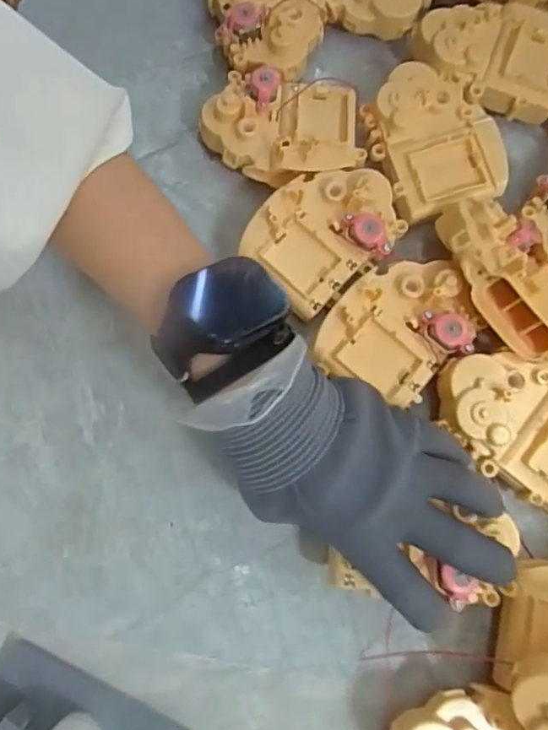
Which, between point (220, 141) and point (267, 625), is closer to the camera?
point (267, 625)

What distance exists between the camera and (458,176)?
0.35m

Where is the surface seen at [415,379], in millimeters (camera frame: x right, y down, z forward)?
(78, 8, 318)

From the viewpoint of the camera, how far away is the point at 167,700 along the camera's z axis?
294 millimetres

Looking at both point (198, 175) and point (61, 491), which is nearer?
point (61, 491)

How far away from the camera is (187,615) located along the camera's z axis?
1.001ft

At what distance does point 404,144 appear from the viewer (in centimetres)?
35.2

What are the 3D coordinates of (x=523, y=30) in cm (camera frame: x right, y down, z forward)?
(16.1, -21.9, 37.7)

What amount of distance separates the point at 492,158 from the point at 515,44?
0.09 meters

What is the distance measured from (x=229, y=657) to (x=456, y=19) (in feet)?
1.37

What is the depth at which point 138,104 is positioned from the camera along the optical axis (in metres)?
0.39

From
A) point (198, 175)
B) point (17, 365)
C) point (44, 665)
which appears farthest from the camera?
point (198, 175)

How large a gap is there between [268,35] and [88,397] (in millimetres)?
266

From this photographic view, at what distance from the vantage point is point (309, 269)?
0.33 m

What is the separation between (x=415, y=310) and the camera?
329mm

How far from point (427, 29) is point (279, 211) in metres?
0.17

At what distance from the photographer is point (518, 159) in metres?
0.40

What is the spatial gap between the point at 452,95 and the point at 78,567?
1.206ft

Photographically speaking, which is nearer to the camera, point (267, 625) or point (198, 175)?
point (267, 625)

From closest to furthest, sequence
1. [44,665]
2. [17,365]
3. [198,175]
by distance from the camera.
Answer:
[44,665] → [17,365] → [198,175]

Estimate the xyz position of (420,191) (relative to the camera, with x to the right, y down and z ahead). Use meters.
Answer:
(0.089, -0.108, 0.350)

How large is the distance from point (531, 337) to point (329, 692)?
22.3 centimetres

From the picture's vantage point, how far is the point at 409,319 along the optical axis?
0.33 meters
